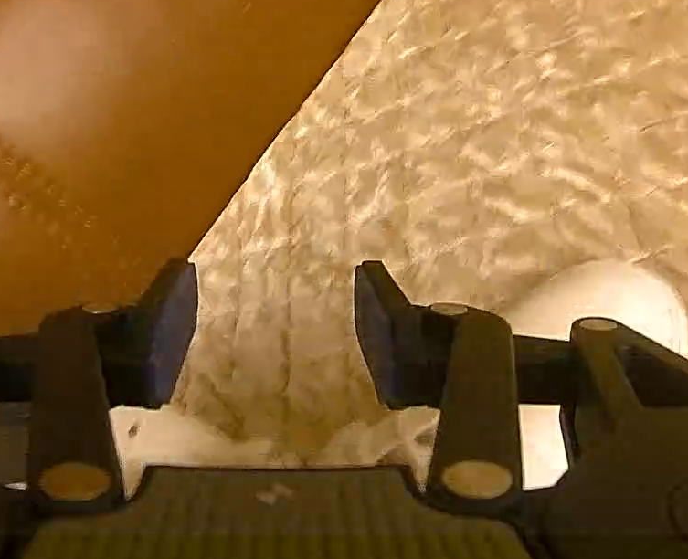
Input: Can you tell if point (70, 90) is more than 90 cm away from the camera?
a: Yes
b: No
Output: b
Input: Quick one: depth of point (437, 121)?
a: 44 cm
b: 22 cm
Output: a
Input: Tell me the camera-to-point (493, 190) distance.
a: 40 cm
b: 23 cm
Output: a
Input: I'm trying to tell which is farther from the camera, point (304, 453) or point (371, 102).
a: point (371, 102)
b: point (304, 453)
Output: a
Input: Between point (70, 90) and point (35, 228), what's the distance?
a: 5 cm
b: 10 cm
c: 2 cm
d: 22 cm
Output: b
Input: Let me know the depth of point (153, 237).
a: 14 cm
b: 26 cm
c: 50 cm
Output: c
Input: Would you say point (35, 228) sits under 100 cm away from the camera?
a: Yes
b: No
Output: a
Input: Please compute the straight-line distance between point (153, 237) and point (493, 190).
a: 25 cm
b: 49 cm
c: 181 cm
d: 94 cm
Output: a
